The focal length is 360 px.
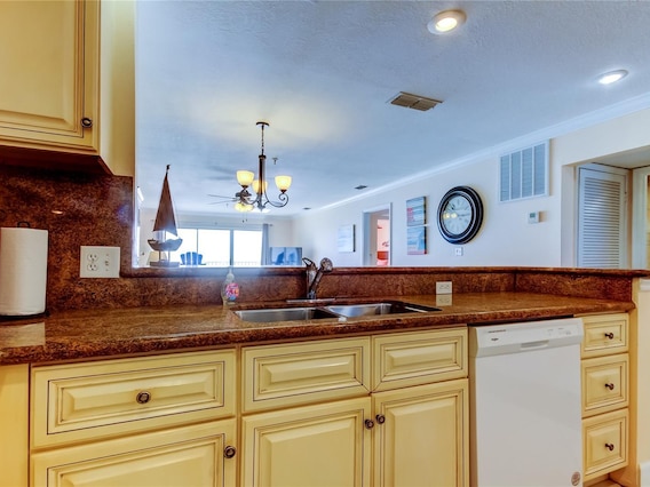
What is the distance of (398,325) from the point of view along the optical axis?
1.19 meters

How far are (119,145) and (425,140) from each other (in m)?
2.92

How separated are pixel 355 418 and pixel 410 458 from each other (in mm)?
270

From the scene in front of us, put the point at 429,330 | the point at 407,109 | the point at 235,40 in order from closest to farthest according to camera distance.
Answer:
the point at 429,330
the point at 235,40
the point at 407,109

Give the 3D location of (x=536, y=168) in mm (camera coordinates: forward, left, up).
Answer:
(3434, -2037, 721)

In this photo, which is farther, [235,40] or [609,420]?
[235,40]

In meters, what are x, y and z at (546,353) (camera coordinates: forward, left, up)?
(1.43, -0.89, -0.44)

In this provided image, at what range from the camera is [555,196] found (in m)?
3.26

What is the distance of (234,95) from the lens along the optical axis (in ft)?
8.69

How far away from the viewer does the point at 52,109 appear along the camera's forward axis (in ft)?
3.38

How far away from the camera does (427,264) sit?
4829 millimetres

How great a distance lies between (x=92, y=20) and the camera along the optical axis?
42.7 inches

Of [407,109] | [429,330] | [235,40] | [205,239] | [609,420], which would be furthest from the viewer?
[205,239]

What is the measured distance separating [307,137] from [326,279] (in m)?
2.14

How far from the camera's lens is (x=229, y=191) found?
21.1 ft

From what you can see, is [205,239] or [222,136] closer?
[222,136]

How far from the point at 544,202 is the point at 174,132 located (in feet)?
11.7

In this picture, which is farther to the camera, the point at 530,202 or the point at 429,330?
the point at 530,202

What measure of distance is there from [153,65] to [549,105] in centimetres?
288

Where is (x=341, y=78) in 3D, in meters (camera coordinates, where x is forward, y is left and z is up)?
(2.38, -0.11, 1.09)

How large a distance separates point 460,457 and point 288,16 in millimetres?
2067

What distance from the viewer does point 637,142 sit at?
270cm

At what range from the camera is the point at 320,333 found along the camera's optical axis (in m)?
1.10
